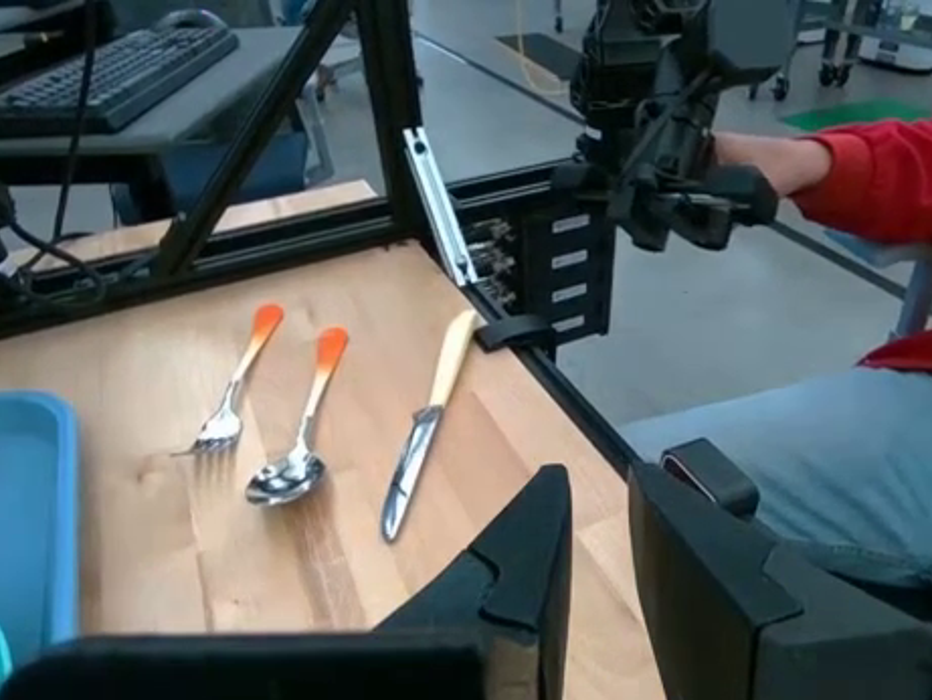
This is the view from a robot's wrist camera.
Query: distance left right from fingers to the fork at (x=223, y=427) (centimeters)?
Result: Left: 21.1 centimeters
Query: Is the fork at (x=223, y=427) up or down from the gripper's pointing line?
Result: Down
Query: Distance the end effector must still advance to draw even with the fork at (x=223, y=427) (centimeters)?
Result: Approx. 28.8 centimeters
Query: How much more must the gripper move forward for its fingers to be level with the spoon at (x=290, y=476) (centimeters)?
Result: Approx. 23.7 centimeters
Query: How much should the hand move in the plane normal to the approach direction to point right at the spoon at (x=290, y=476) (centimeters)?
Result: Left: 15.0 centimeters, then down: 13.1 centimeters
